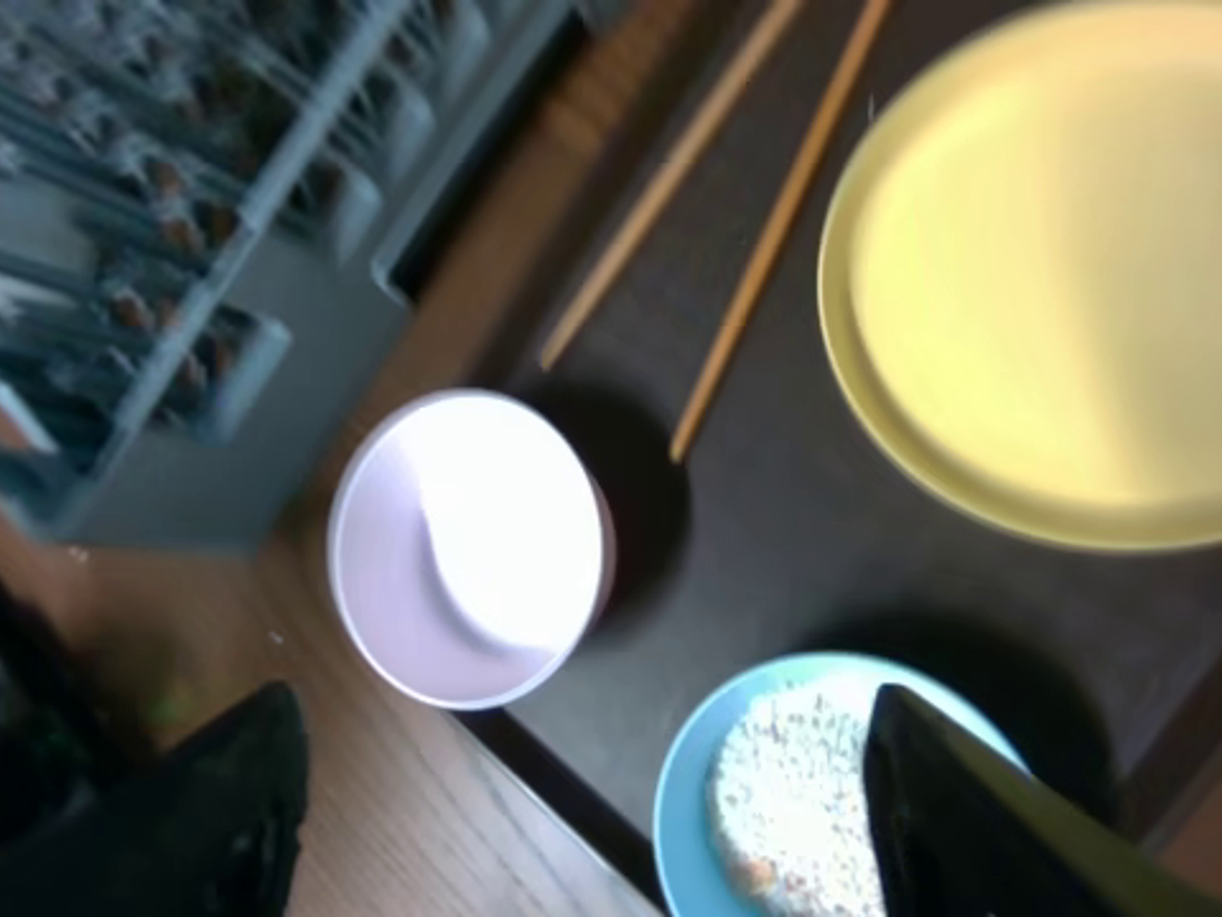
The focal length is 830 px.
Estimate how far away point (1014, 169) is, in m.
0.295
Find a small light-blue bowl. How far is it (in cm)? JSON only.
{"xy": [851, 673], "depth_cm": 27.8}
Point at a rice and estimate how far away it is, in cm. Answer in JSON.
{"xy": [790, 824], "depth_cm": 28.6}
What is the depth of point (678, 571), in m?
0.329
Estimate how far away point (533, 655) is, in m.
0.333
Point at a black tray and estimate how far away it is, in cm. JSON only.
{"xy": [1123, 658], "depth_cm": 26.8}
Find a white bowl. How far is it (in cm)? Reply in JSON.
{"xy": [472, 546], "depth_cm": 36.4}
